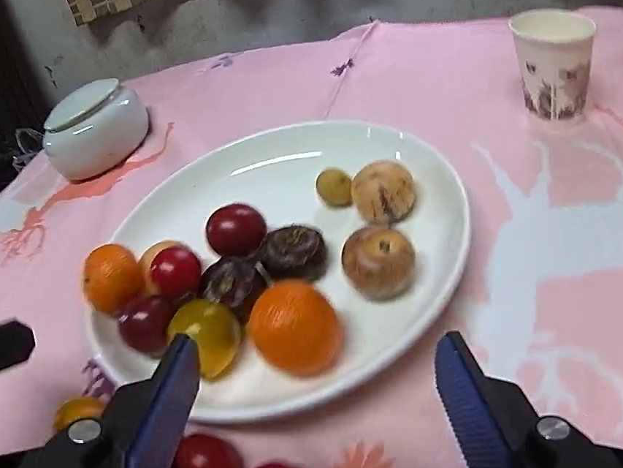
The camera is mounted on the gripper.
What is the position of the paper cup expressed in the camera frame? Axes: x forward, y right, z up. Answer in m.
(0.270, 0.168, 0.133)
